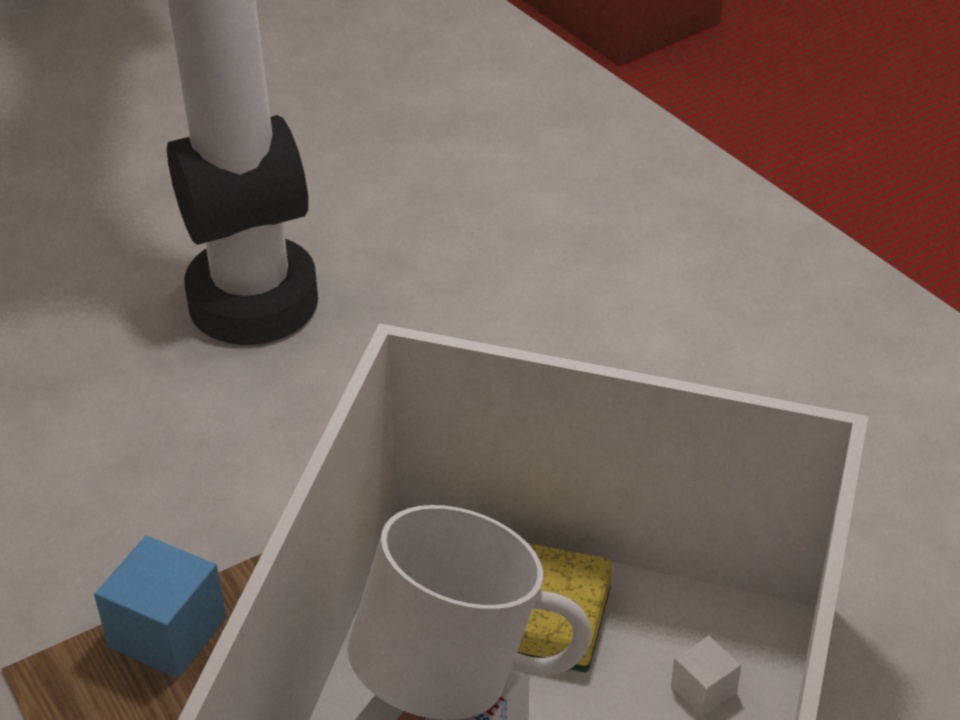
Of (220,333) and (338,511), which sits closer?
(338,511)

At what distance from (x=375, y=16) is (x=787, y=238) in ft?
1.634

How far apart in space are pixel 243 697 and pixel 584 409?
0.276 meters

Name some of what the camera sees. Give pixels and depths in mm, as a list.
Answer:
- block (705, 675): 1001 mm

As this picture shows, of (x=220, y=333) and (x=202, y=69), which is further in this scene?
(x=220, y=333)

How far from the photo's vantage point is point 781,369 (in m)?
1.248

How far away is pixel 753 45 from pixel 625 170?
1.525 meters

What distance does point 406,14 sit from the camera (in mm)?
1625

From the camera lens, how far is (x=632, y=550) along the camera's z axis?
3.579 ft

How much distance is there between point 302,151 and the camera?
1459 millimetres

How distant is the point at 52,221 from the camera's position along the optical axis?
138.9cm

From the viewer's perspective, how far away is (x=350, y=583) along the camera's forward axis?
1.048 meters

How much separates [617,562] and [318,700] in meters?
0.219

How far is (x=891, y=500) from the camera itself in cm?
115.0

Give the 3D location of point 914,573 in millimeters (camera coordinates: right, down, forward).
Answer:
(288, 141, 1102)

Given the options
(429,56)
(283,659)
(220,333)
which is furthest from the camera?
(429,56)

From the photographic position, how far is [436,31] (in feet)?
5.255

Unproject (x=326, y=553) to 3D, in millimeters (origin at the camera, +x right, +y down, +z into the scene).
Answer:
(-91, 114, 983)
